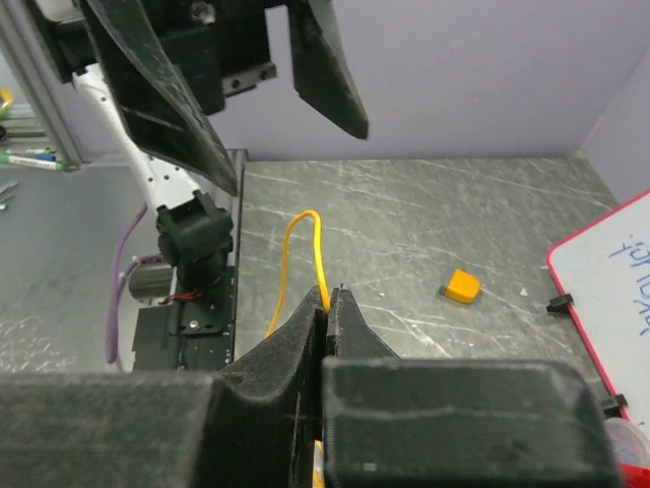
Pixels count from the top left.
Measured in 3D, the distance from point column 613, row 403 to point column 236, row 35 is 57.2 centimeters.
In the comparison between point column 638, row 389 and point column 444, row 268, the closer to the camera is point column 638, row 389.
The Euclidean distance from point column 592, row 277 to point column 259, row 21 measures 57.4 centimeters.
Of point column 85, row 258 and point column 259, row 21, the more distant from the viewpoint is point column 85, row 258.
